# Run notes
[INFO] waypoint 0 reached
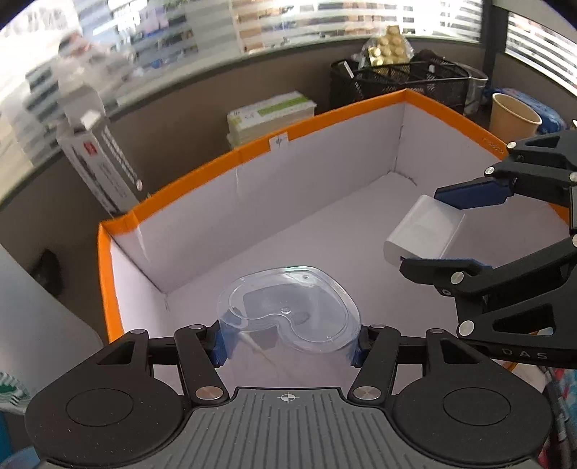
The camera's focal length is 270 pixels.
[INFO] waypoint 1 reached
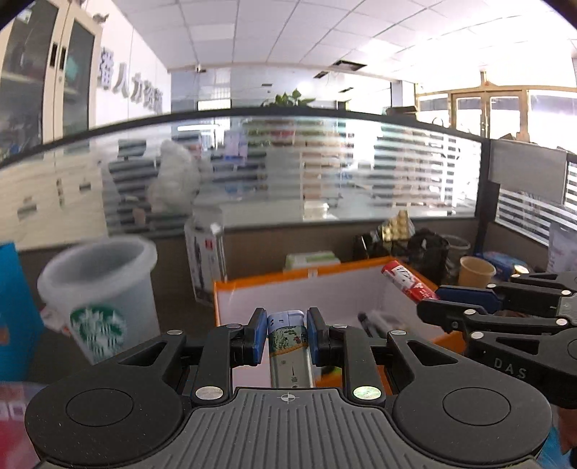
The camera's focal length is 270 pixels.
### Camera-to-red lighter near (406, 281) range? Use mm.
188 mm

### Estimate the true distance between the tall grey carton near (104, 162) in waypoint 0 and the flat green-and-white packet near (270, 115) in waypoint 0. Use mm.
181 mm

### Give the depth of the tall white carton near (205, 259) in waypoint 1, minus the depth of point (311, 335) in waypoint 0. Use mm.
340 mm

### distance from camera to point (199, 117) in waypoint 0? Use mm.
274 mm

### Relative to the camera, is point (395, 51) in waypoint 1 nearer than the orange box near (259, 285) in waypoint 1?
No

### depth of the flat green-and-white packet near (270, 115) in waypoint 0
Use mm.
272 mm

